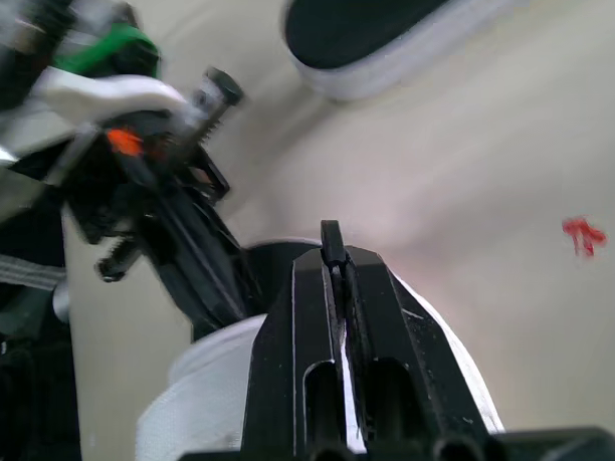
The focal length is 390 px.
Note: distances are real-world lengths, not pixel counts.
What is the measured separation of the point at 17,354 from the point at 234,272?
12.58 inches

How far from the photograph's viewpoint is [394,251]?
0.532 feet

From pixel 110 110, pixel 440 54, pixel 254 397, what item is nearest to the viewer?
pixel 254 397

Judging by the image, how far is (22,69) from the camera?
0.096 meters

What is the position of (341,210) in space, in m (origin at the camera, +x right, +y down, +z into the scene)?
(0.016, -0.009, 0.182)

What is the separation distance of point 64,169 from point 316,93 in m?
0.133

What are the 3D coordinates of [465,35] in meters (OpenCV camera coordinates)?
(0.071, -0.088, 0.174)

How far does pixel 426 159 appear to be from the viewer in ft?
0.561

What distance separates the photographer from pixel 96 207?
0.141m

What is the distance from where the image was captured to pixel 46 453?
307 millimetres

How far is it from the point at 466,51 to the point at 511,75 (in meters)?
0.026

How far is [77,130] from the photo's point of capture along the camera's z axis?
4.86 inches

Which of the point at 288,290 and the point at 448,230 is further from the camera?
the point at 448,230

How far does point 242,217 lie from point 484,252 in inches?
4.71

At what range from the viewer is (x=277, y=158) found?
0.696ft

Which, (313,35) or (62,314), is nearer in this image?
(313,35)

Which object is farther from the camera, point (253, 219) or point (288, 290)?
point (253, 219)

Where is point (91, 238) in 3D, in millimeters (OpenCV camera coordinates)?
(-82, 3, 146)

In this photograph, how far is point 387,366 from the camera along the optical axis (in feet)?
0.201

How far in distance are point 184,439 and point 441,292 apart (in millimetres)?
102

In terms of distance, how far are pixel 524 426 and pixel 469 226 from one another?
0.231 feet

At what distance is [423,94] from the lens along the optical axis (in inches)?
7.24

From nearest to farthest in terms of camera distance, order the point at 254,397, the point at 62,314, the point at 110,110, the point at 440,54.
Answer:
the point at 254,397
the point at 110,110
the point at 440,54
the point at 62,314
